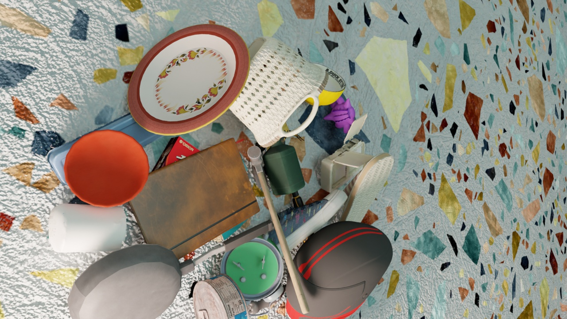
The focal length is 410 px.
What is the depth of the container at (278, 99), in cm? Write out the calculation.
Edges: (292, 50), (261, 146)
Real size across the view ≈ 19.5 cm
Apparent size = √((292 - 261)² + (146 - 50)²) = 101 px
Depth = focal length · real size / apparent size = 410 · 19.5 / 101 = 79.2 cm
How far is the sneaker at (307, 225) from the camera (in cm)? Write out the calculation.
Edges: (274, 243), (343, 191)
Real size across the view ≈ 19.1 cm
Apparent size = √((343 - 274)² + (243 - 191)²) = 86 px
Depth = focal length · real size / apparent size = 410 · 19.1 / 86 = 91.1 cm
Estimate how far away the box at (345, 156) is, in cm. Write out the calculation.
Edges: (366, 118), (320, 175)
Real size across the view ≈ 18.0 cm
Apparent size = √((366 - 320)² + (175 - 118)²) = 73 px
Depth = focal length · real size / apparent size = 410 · 18.0 / 73 = 101.1 cm
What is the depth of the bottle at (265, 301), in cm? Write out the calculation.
Edges: (248, 311), (285, 290)
Real size across the view ≈ 9.1 cm
Apparent size = √((285 - 248)² + (311 - 290)²) = 43 px
Depth = focal length · real size / apparent size = 410 · 9.1 / 43 = 86.8 cm
